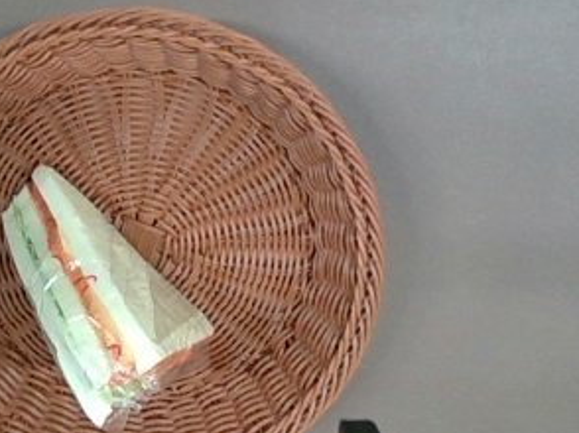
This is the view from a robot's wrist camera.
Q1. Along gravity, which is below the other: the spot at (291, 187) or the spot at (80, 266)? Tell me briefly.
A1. The spot at (291, 187) is lower.

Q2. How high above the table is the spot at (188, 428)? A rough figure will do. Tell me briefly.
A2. It's 0.03 meters up.

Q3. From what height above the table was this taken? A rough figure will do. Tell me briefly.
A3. It's 0.48 meters up.

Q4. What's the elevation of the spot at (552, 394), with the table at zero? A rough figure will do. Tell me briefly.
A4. Its height is 0.00 meters.

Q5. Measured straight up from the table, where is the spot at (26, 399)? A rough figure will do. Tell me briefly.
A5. Its height is 0.03 meters.

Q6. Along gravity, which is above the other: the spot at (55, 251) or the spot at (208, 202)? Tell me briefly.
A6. The spot at (55, 251) is higher.

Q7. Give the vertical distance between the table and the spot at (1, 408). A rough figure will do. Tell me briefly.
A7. Its height is 0.04 meters.

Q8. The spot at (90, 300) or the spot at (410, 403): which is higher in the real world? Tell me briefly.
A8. It's the spot at (90, 300).

